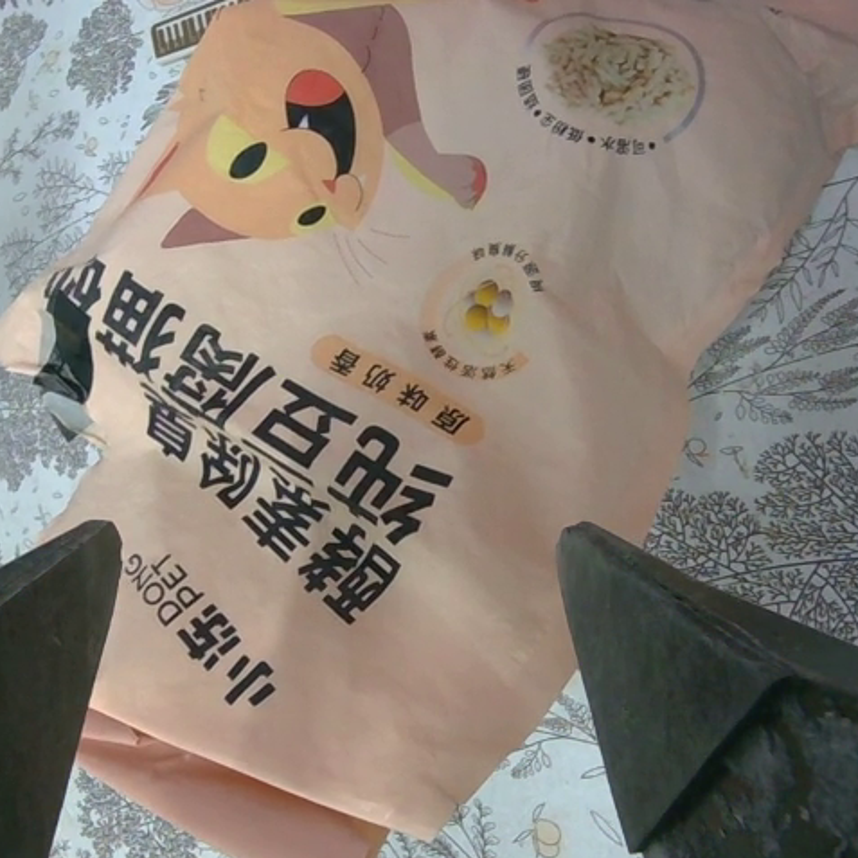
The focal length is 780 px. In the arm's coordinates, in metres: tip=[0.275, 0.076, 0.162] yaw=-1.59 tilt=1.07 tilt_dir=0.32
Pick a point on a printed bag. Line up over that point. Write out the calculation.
Printed bag: pixel (436, 360)
Where the gripper would land: (444, 531)
Error right in the image ≈ -0.009 m
Error up in the image ≈ 0.046 m
Image right, in the arm's axes = (cos(yaw), sin(yaw)) = (cos(-1.59), sin(-1.59)) = (-0.019, -1.000)
Image up, in the arm's axes = (-sin(yaw), cos(yaw)) = (1.000, -0.019)
Move = error right × image right + error up × image up = -0.009 × (-0.019, -1.000) + 0.046 × (1.000, -0.019) = (0.046, 0.008) m
New position = tip + move = (0.275, 0.076) + (0.046, 0.008) = (0.321, 0.084) m
Length of the move = √(0.046² + 0.008²) = 0.047 m
Lined up already (within 0.02 m)? 0.047 ≥ 0.02, so no
